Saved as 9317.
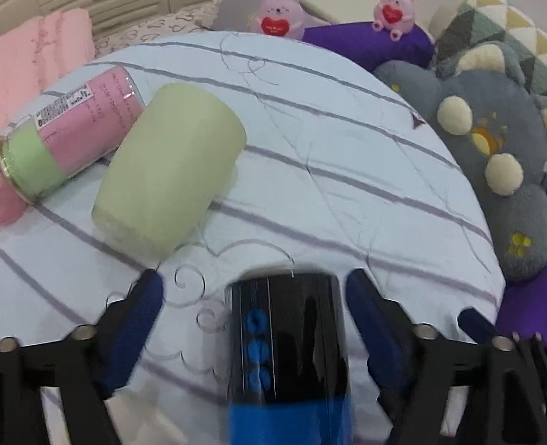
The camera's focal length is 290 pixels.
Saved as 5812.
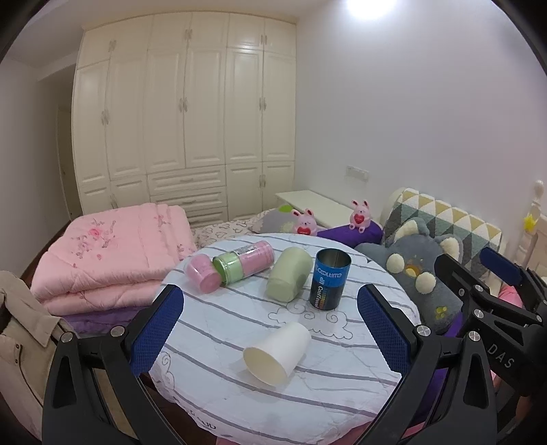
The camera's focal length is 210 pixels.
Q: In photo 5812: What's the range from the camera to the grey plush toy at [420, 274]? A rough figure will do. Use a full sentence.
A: The camera's distance to the grey plush toy at [420, 274] comes out to 27 inches.
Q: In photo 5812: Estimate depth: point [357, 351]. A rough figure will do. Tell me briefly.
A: Point [357, 351] appears at a camera distance of 11 inches.
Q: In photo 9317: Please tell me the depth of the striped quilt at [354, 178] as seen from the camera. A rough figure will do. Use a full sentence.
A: In camera coordinates, the striped quilt at [354, 178] has a depth of 9 inches.
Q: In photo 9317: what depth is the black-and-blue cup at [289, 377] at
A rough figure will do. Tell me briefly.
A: The black-and-blue cup at [289, 377] sits 5 inches from the camera.
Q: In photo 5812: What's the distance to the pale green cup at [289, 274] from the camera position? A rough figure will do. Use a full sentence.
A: The pale green cup at [289, 274] lies at roughly 16 inches from the camera.
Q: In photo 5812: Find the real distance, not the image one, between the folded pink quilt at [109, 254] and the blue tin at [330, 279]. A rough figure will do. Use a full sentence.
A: The distance of the folded pink quilt at [109, 254] from the blue tin at [330, 279] is about 38 inches.
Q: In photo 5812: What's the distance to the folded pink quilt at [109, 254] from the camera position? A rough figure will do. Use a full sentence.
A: From where the picture was taken, the folded pink quilt at [109, 254] is about 30 inches away.
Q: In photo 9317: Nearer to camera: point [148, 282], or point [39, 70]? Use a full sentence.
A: In the comparison between point [148, 282] and point [39, 70], the closer to the camera is point [148, 282].
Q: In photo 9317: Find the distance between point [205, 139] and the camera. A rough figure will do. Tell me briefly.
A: The range from the camera to point [205, 139] is 7 inches.
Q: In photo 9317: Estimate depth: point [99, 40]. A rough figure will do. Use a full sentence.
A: Seen from the camera, point [99, 40] lies at a depth of 40 inches.
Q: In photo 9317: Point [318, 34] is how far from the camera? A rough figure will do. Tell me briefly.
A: Point [318, 34] is at a depth of 22 inches.
